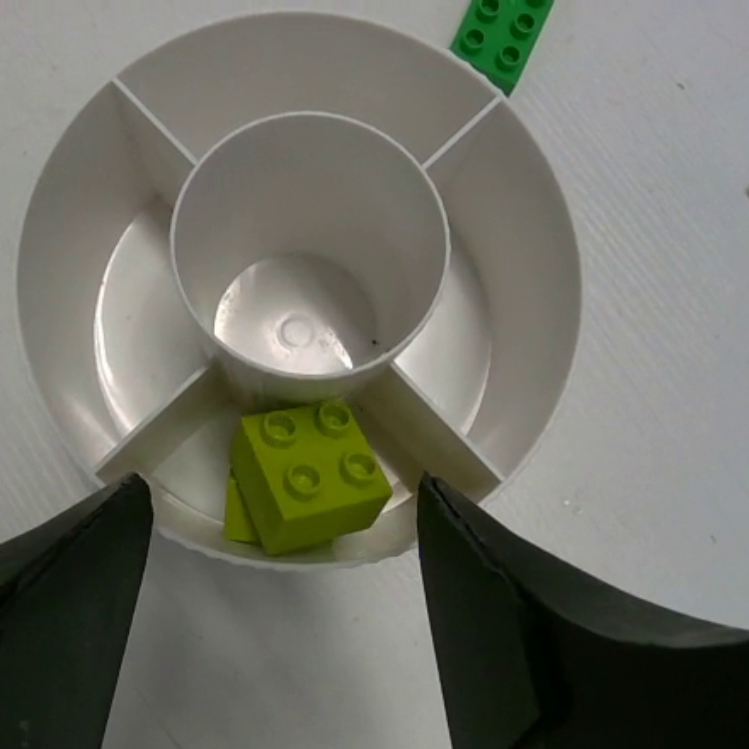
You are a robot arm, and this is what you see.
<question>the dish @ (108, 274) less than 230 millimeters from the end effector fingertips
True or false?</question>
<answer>True</answer>
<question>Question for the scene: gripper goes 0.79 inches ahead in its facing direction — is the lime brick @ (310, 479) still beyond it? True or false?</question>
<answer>False</answer>
